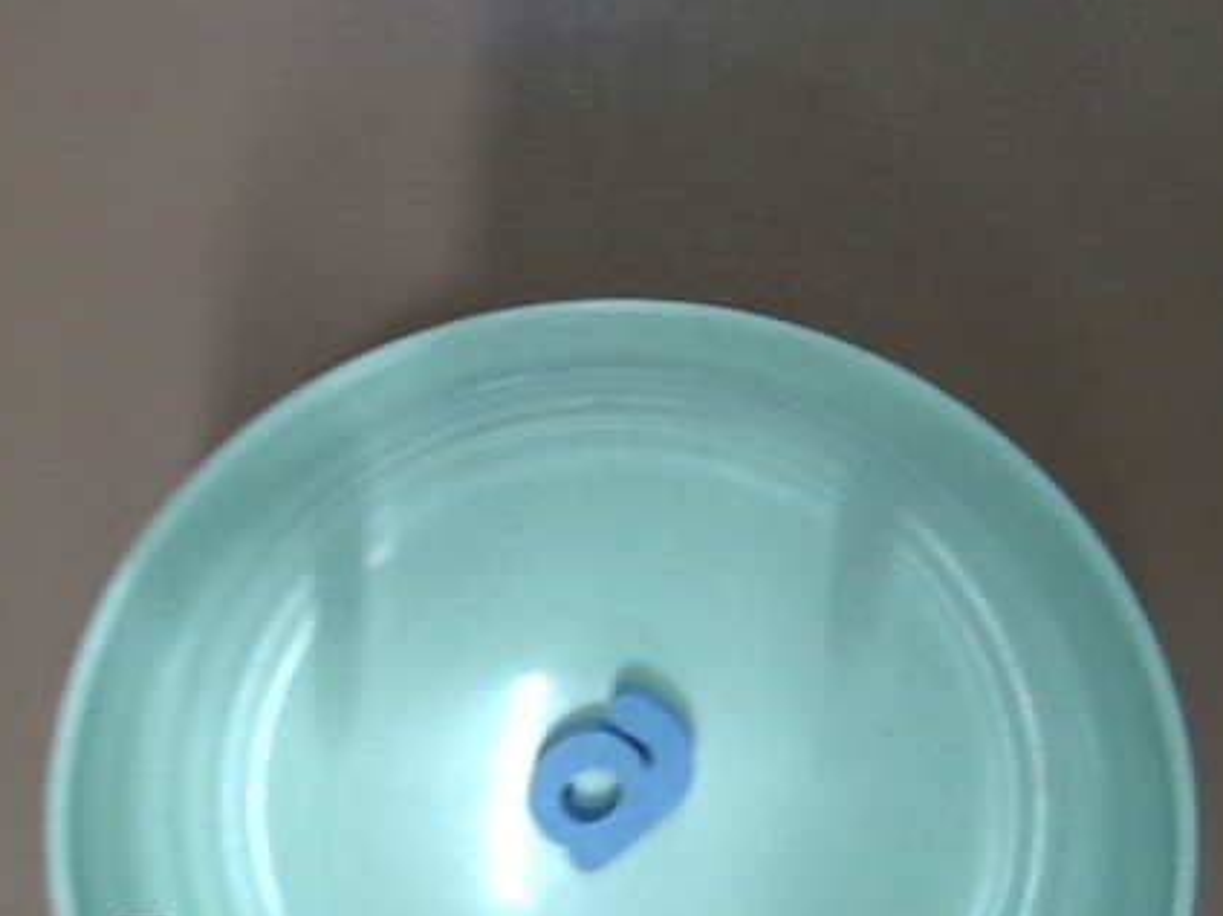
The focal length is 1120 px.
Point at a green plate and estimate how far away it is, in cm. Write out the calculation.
Pixel: (368, 585)
Opposite edges: (47, 772), (1192, 772)
Apparent span = 1192 - 47 = 1145 px
Actual span ≈ 19.5 cm
Depth = focal length · actual span / apparent span = 1120 · 19.5 / 1145 = 19.1 cm
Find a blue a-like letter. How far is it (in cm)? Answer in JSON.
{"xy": [611, 784], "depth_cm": 21.4}
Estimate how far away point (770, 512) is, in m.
0.20
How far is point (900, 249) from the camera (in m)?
0.20
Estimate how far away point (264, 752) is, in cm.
21.3
